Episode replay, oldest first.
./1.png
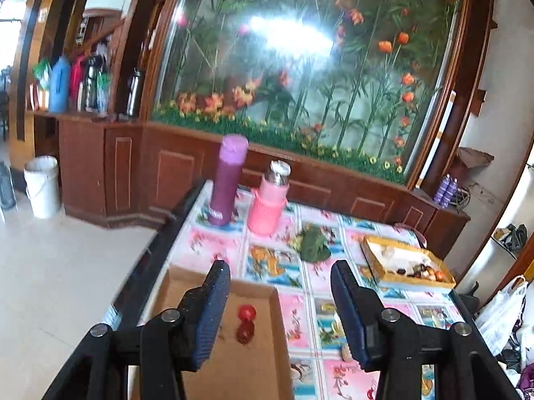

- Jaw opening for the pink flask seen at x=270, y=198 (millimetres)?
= 82
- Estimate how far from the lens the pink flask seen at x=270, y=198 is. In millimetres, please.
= 606
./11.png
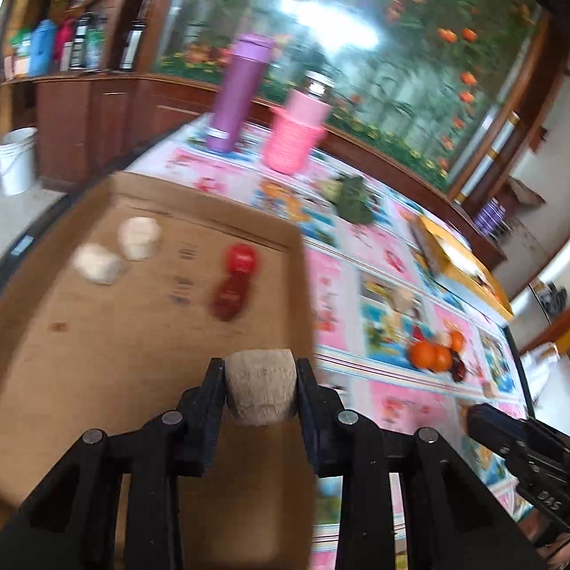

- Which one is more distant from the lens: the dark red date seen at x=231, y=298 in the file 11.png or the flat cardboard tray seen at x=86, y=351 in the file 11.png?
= dark red date
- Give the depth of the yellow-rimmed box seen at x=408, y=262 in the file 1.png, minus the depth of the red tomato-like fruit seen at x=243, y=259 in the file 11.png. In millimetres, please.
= 505
